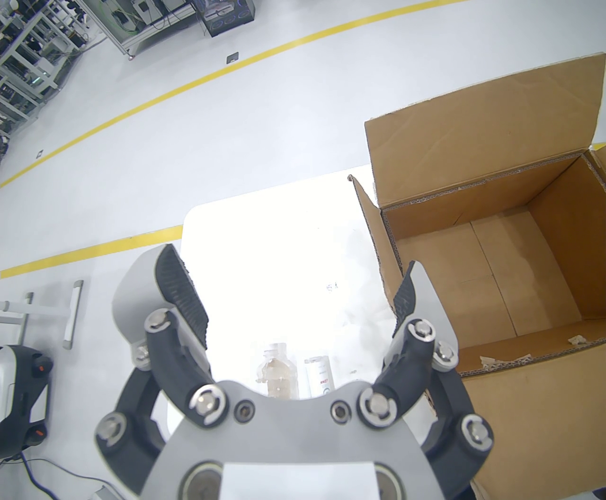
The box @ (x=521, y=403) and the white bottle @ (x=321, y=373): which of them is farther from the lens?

the white bottle

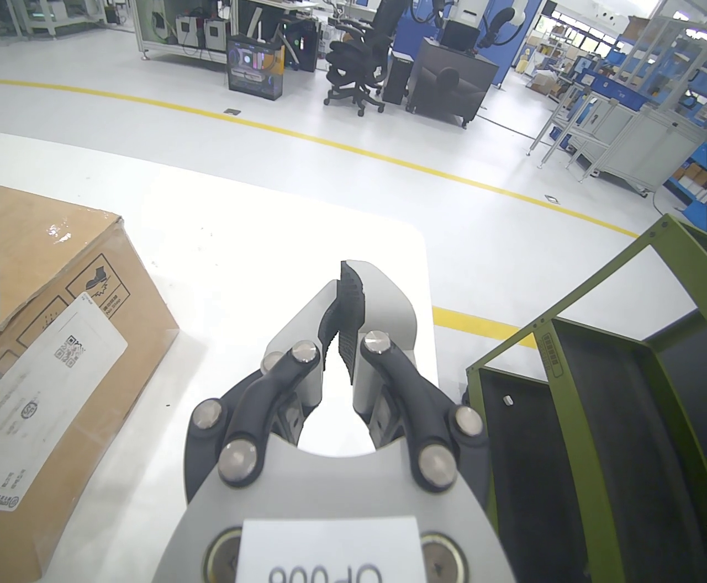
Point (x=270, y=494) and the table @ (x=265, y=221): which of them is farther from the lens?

the table @ (x=265, y=221)

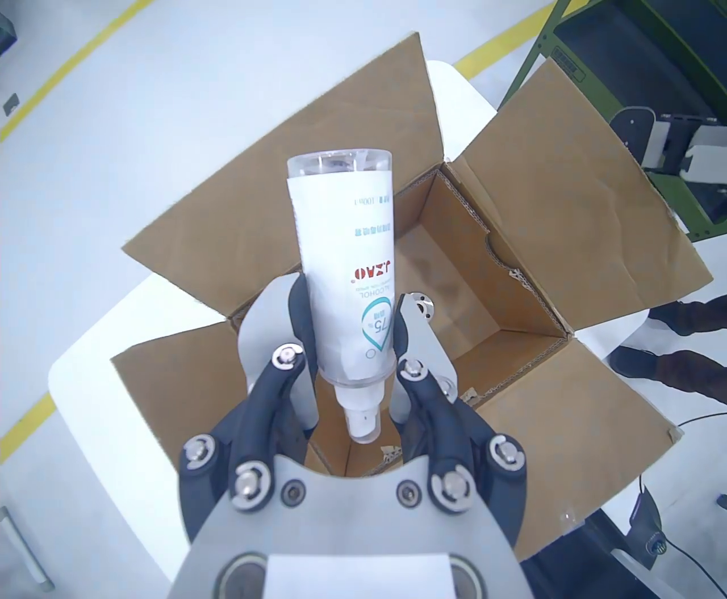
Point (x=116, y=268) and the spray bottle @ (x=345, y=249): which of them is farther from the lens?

point (x=116, y=268)

